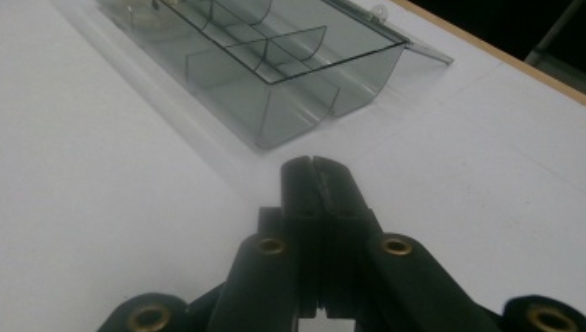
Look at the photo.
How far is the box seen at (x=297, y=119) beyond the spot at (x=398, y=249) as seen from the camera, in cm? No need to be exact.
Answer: 12
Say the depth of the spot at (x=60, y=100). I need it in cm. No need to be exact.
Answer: 19
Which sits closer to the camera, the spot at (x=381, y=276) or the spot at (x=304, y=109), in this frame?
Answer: spot at (x=381, y=276)
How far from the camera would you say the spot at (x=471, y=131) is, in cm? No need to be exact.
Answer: 27
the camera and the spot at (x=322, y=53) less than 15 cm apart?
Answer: Nope
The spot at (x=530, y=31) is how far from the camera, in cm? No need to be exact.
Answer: 141
